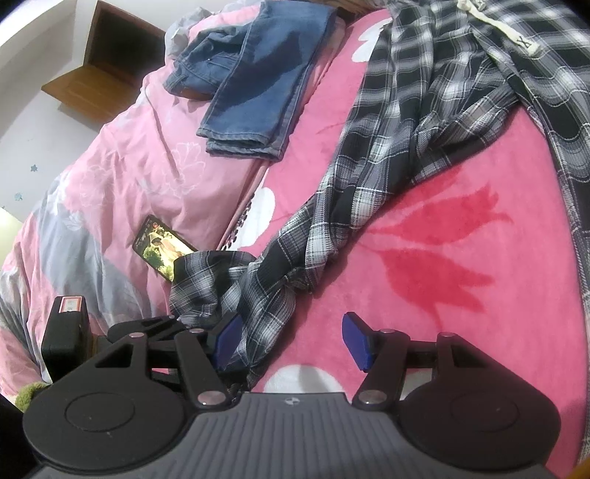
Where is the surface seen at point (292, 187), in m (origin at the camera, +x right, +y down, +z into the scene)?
(-0.003, -0.076, 0.309)

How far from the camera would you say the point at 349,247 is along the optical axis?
200 millimetres

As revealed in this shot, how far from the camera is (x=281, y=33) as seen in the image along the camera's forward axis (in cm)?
37.8

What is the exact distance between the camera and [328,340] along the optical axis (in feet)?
0.585

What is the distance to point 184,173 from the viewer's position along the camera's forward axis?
15.95 inches

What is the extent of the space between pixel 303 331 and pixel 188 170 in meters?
0.334

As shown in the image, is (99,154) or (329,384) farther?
(99,154)

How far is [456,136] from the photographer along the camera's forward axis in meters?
0.153

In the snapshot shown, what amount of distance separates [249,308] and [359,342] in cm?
12.1

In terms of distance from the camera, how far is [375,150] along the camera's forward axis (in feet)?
0.664

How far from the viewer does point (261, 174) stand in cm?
39.4

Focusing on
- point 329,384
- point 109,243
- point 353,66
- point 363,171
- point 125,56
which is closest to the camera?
point 329,384

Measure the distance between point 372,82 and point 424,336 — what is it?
273 mm

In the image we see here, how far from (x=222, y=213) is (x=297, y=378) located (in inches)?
11.17

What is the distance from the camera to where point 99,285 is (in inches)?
16.07

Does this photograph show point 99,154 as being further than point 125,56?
No

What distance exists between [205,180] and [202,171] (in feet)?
0.060

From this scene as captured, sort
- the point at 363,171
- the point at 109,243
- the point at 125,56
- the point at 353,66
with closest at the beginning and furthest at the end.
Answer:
the point at 363,171 < the point at 353,66 < the point at 109,243 < the point at 125,56

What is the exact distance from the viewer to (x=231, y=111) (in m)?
0.393

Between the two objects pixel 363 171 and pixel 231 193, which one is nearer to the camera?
pixel 363 171

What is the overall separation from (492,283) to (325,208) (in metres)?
0.122

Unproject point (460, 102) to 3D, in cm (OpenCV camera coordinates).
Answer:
(12.9, -11.8, 16.0)

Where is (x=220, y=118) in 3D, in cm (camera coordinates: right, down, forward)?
(-12.1, -21.8, 39.0)
